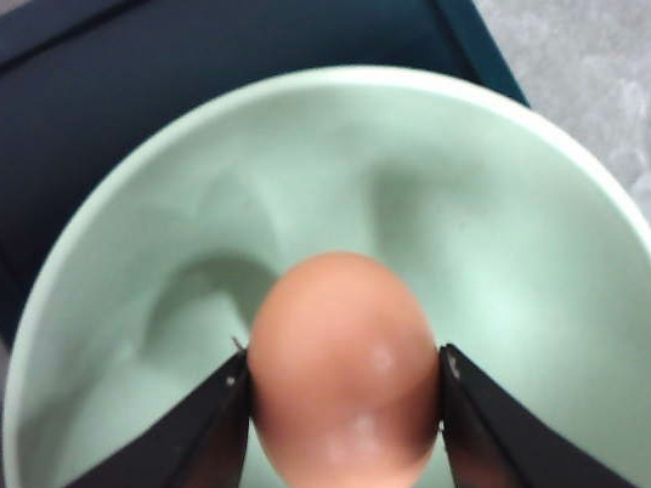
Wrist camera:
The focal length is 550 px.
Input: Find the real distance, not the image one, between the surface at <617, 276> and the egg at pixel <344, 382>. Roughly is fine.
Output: 7 cm
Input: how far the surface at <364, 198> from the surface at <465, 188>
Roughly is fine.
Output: 3 cm
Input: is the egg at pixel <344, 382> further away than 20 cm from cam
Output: nope
